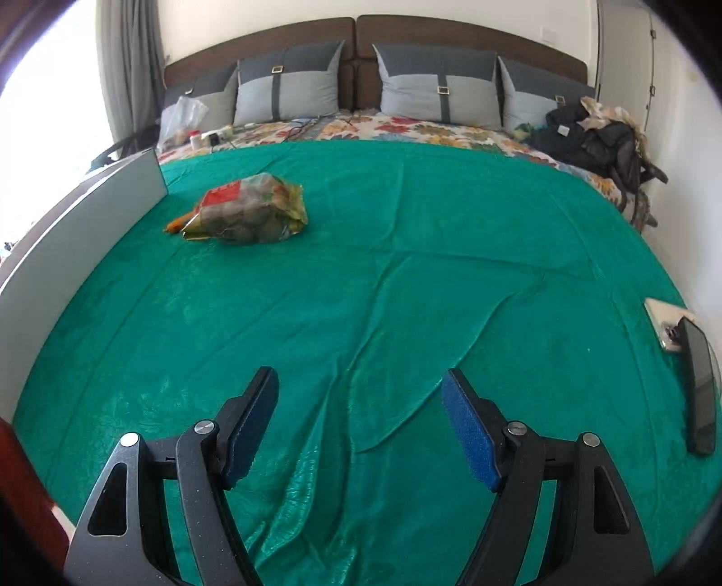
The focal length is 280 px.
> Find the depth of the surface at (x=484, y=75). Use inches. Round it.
34 in
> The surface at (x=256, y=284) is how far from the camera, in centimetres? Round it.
23 cm
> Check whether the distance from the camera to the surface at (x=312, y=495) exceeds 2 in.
Yes
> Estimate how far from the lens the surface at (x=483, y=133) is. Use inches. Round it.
35 in
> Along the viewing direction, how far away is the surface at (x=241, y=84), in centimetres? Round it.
103 cm
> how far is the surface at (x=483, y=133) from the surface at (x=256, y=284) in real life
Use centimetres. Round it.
109 cm
